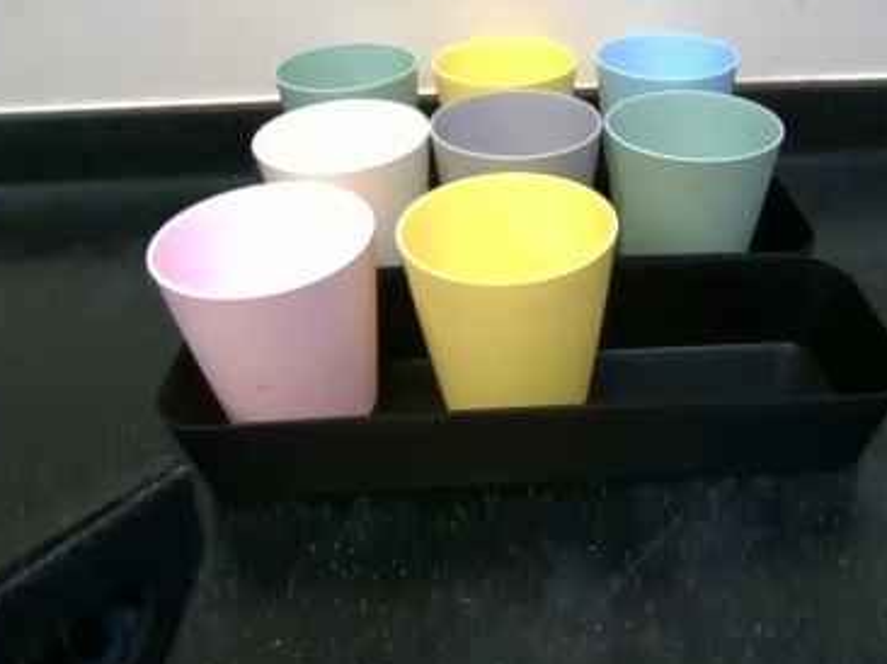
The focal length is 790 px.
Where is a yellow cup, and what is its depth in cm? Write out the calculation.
Pixel: (507, 233)
Opposite edges: (504, 173), (514, 405)
Size in pixels = √((514 - 504)² + (405 - 173)²) = 232 px
True size ≈ 8.6 cm
Distance = focal length × true size / size in pixels = 790 × 8.6 / 232 = 29.3 cm
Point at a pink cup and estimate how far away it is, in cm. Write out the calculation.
Pixel: (265, 253)
Opposite edges: (261, 185), (261, 420)
Size in pixels = 420 - 185 = 235 px
True size ≈ 8.4 cm
Distance = focal length × true size / size in pixels = 790 × 8.4 / 235 = 28.2 cm
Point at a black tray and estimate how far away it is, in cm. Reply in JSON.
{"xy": [750, 362], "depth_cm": 34.5}
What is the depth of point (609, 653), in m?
0.236
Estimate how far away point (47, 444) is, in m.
0.315
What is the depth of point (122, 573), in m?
0.080
